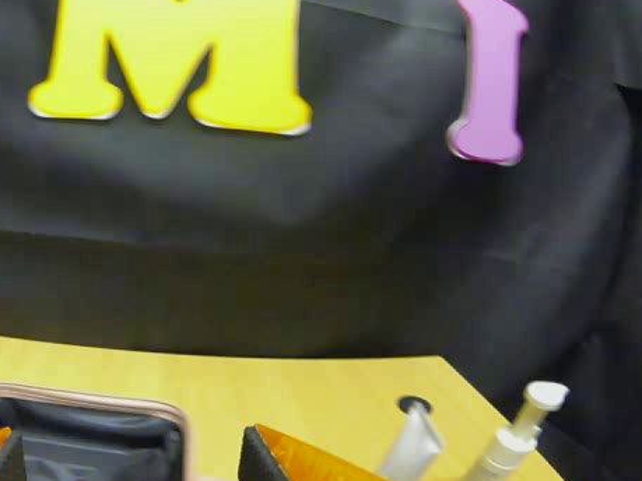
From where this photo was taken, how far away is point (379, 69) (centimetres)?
54.9cm
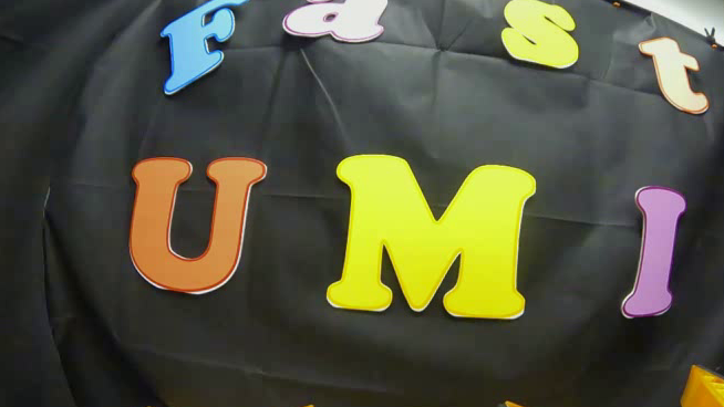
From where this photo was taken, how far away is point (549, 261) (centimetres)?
53.7cm
